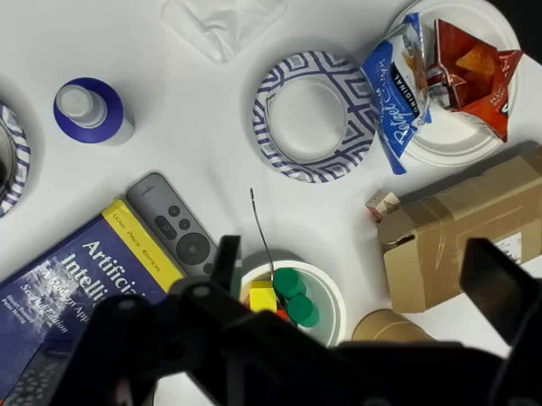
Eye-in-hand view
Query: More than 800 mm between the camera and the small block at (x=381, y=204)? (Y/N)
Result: N
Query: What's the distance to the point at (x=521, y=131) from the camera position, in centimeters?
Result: 59.1 cm
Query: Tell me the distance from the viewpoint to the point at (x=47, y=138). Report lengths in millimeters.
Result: 441 mm
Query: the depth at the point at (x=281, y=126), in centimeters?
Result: 50.0 cm
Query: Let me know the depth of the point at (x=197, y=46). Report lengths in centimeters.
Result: 46.6 cm
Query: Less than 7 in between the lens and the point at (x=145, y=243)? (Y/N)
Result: N
